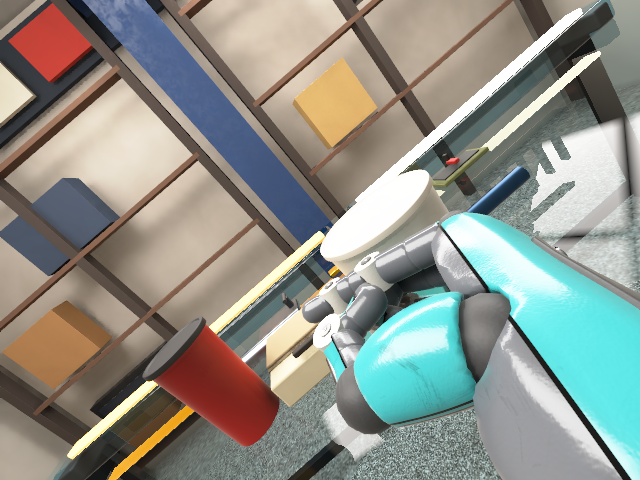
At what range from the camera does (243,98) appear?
1.836 m

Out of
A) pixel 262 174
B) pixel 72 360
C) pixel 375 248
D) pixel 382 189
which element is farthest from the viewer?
pixel 72 360

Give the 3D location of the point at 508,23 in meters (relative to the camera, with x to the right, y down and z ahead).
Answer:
(1.419, -1.629, 2.313)

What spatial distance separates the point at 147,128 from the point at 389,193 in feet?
6.931

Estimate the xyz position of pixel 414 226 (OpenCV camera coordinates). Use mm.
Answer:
(111, -16, 360)

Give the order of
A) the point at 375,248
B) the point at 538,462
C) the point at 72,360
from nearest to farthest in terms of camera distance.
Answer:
the point at 538,462 → the point at 375,248 → the point at 72,360

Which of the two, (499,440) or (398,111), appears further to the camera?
(398,111)

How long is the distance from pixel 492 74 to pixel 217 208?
2316 mm

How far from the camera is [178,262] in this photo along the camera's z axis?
7.270ft

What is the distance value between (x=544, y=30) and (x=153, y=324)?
10.761 ft

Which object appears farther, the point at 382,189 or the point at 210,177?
the point at 210,177

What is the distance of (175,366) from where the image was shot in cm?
39.4

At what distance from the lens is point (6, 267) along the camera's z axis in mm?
2031

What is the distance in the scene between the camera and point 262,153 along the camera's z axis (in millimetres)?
1817

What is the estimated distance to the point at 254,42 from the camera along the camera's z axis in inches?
80.37

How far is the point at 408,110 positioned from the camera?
2.082 meters

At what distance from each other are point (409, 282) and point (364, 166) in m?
2.310

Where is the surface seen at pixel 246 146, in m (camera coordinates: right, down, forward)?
(-0.429, -0.546, 1.795)

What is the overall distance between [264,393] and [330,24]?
2371 mm

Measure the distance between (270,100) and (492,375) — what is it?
2.328 metres

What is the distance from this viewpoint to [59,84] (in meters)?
1.857

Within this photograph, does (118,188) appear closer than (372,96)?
Yes

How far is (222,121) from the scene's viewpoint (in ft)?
5.735
